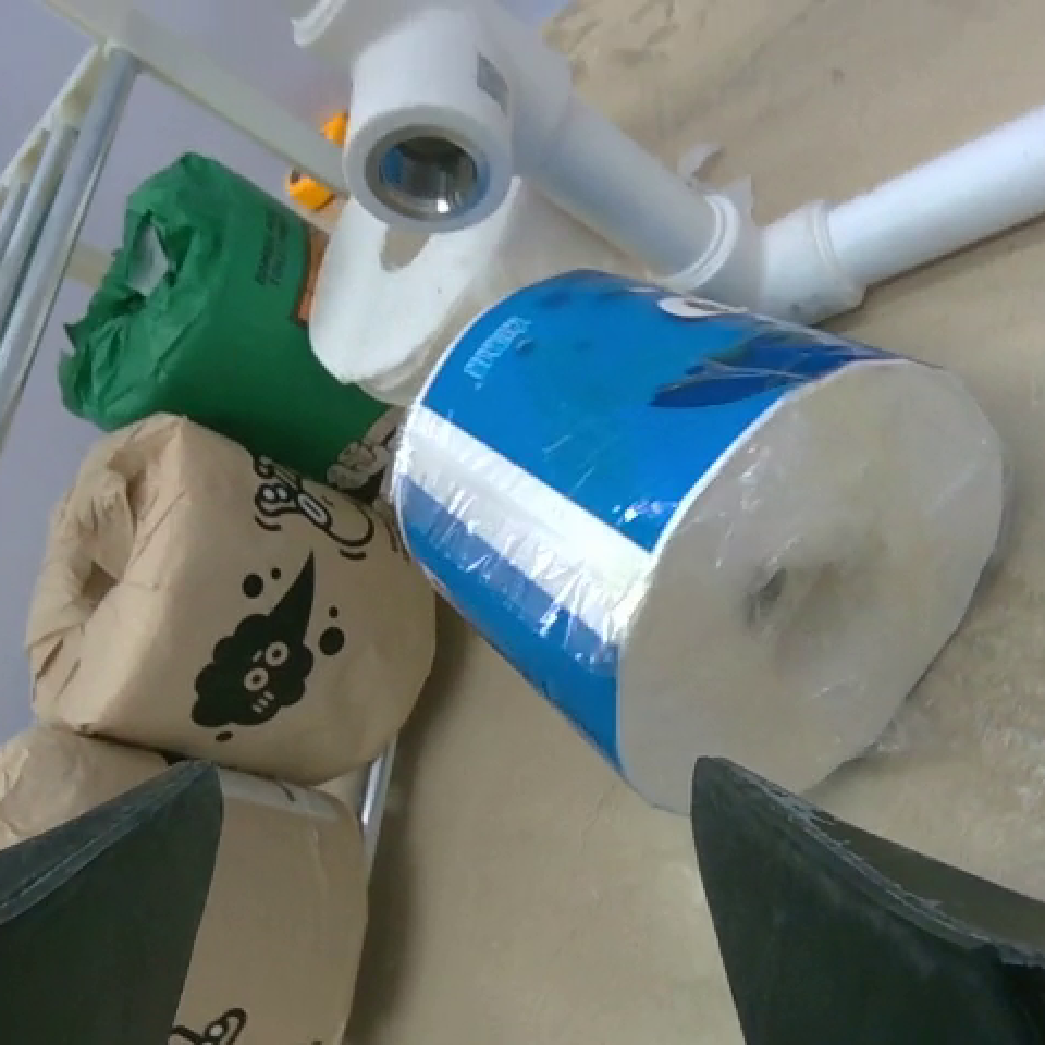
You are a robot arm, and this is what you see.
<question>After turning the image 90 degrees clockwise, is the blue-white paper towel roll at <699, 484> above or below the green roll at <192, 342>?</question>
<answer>below</answer>
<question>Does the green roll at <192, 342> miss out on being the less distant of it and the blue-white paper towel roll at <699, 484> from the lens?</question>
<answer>yes</answer>
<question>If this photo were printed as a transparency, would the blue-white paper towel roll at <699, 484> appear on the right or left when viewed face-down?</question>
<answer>left</answer>
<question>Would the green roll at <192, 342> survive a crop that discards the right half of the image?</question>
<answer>yes</answer>
